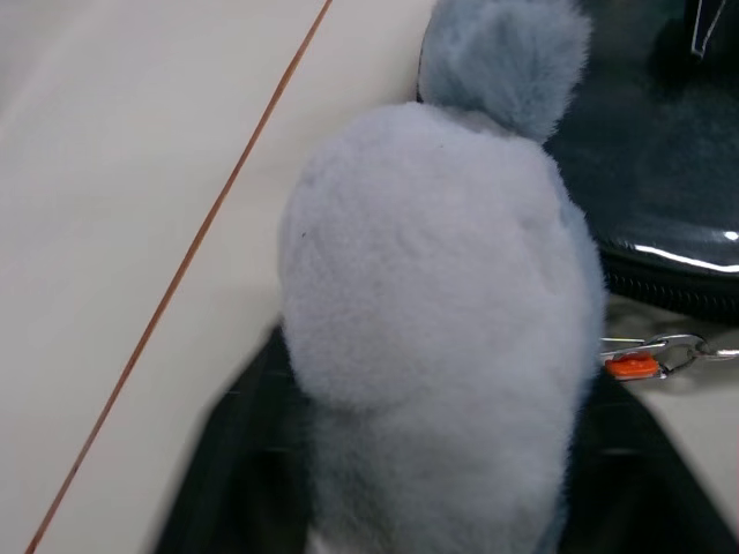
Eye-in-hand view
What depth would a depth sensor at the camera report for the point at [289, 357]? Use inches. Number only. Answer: 2.8
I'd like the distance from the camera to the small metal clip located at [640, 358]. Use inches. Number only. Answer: 4.4
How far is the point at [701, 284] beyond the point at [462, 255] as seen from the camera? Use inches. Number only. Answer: 1.9
